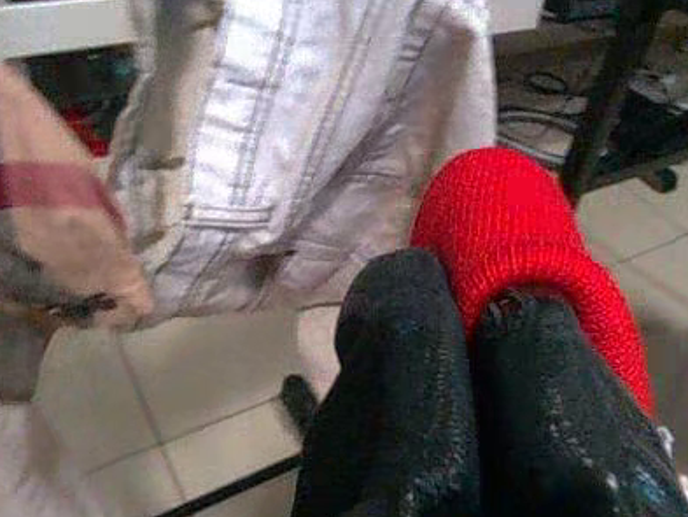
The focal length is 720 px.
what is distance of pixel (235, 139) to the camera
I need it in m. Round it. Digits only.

0.38

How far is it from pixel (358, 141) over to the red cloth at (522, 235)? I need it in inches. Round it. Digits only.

12

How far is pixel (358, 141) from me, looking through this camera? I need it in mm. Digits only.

389

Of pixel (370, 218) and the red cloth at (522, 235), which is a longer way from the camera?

pixel (370, 218)

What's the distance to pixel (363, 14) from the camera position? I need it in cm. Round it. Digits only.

34

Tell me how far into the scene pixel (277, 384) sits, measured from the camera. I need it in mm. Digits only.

1010

